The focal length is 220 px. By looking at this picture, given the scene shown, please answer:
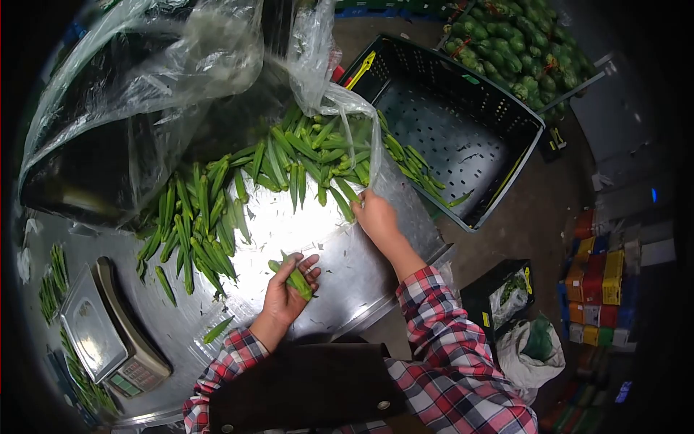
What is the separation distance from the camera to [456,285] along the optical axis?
1.35 m

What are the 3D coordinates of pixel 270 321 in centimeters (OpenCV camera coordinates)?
(-13.2, 17.1, 31.9)

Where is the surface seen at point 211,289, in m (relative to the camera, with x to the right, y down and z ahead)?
(-0.295, 0.152, 0.384)

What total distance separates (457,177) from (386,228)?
1.673 feet

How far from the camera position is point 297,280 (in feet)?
1.17

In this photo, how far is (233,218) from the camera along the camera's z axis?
405 mm

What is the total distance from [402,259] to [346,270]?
0.452 feet

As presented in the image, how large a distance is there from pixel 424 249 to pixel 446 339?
0.872 feet

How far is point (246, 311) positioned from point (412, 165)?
724mm

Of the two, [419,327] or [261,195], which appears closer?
[419,327]

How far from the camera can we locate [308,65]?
0.982ft

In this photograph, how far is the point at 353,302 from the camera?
451 millimetres

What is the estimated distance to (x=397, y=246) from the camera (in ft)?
1.25

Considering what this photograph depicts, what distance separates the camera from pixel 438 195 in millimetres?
766

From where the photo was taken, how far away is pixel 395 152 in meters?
0.82

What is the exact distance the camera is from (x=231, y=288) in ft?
1.30

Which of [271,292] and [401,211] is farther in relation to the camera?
[401,211]

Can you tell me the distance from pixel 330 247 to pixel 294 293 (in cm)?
12.7

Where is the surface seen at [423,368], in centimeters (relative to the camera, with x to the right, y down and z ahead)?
(8.3, 17.4, 20.4)

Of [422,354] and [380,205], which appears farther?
[380,205]

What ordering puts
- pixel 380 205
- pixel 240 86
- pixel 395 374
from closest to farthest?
pixel 395 374 → pixel 240 86 → pixel 380 205

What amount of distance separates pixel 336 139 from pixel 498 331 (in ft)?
5.16

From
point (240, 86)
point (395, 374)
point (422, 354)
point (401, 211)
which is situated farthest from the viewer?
point (401, 211)
